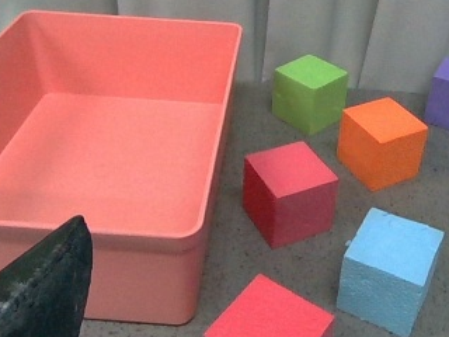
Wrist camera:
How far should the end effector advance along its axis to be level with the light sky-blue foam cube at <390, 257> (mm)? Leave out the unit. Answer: 221
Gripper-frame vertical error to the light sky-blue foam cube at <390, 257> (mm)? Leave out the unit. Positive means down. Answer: 206
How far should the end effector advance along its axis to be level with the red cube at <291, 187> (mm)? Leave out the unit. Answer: 296
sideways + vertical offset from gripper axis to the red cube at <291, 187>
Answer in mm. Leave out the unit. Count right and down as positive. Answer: 7, 198
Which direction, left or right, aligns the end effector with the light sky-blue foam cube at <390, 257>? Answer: right
